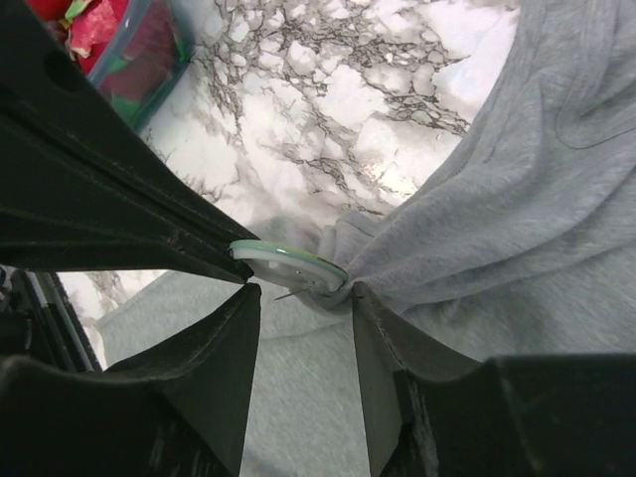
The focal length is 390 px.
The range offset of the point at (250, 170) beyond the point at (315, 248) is 5.0 cm.
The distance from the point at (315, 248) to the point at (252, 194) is 8.4 cm.
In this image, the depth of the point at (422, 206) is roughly 19.8 cm.
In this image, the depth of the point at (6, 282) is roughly 52.5 cm.
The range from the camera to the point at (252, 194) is 33.5 cm.
